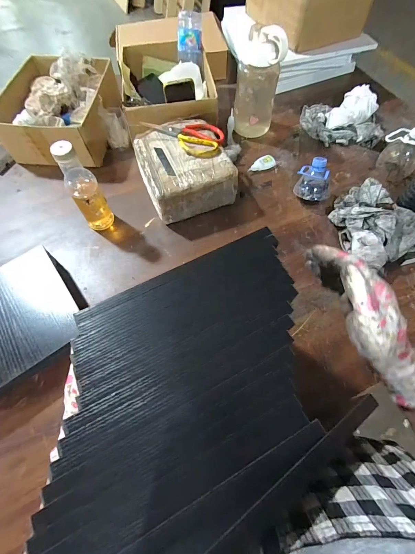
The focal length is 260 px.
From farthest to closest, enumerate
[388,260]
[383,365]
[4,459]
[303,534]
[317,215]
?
[317,215], [388,260], [4,459], [383,365], [303,534]

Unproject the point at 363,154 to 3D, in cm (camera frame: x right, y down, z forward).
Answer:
(44.9, -35.1, 75.9)

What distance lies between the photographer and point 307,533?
182mm

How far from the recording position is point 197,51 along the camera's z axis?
0.769 metres

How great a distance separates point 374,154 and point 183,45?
626 millimetres

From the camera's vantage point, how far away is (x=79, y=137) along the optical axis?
63.8 cm

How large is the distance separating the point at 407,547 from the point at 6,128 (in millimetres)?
919

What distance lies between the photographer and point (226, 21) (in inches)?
36.27

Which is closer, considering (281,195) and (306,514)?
(306,514)

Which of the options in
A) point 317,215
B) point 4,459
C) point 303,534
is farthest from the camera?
point 317,215

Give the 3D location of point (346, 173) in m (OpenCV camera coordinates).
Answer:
(0.382, -0.282, 0.726)

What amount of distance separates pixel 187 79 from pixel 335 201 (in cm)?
46.9

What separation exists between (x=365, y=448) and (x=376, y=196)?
586 mm

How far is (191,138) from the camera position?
0.631 meters

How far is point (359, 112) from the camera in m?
0.754

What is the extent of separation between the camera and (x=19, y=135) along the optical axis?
641 millimetres

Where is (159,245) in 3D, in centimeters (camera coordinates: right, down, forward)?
(-11.4, -7.5, 62.7)

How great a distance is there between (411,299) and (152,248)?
0.582 meters

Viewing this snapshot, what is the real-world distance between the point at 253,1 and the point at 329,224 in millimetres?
747

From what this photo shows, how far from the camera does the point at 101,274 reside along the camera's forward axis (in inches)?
23.24

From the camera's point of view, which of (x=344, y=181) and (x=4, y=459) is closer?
(x=4, y=459)

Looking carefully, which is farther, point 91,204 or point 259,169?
point 259,169

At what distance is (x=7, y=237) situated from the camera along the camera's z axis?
2.100ft
